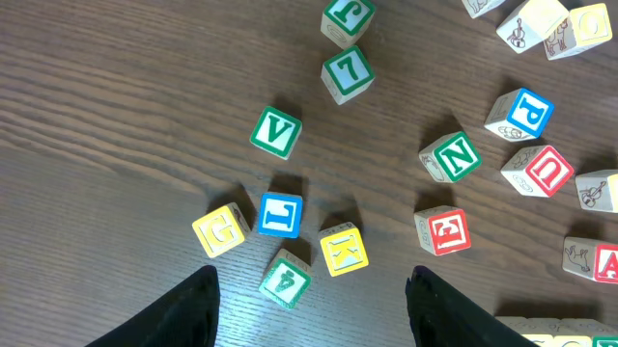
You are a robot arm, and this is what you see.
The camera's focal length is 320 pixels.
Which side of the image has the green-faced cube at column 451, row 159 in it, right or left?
right
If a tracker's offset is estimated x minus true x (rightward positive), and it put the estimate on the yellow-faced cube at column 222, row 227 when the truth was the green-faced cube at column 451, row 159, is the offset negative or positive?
negative
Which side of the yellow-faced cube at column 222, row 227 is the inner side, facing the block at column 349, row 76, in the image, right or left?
right
